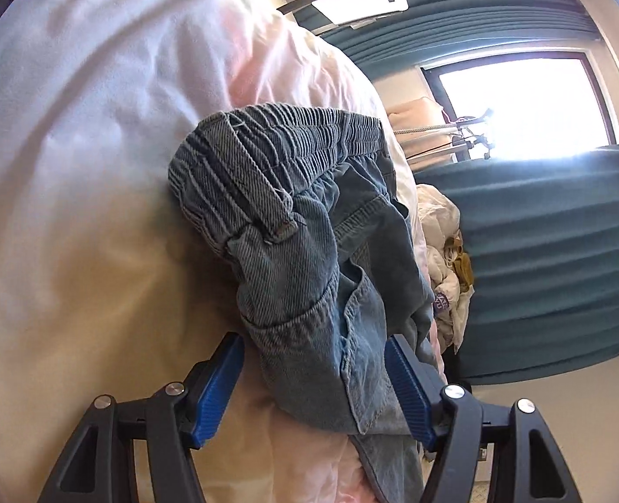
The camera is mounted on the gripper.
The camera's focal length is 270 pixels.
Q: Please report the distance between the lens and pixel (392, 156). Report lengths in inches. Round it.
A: roughly 19 in
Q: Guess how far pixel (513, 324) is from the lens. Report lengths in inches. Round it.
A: roughly 56 in
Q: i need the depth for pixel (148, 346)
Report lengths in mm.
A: roughly 92 mm
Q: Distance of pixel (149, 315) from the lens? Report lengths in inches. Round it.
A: roughly 4 in
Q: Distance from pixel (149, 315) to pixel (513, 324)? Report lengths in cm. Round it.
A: roughly 205 cm
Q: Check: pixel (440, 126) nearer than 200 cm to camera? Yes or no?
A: yes
